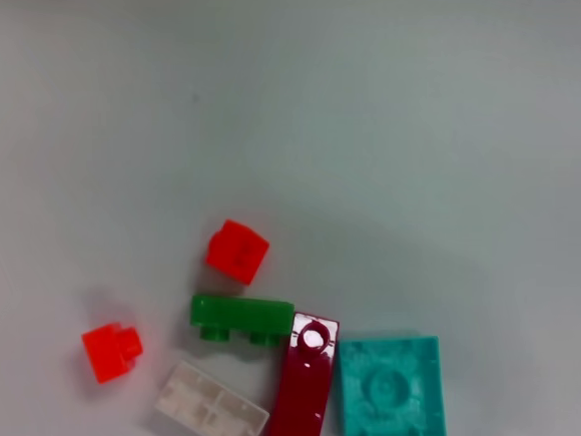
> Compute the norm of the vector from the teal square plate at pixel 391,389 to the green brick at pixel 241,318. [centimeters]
5.2
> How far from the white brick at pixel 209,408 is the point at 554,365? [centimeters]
11.5
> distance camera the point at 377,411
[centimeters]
19.0
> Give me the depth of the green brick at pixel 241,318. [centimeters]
18.5
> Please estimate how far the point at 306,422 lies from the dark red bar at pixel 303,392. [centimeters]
0.9
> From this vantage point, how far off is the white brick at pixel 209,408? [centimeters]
18.3
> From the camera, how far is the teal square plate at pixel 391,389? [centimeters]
19.2
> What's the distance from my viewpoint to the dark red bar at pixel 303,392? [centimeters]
18.9
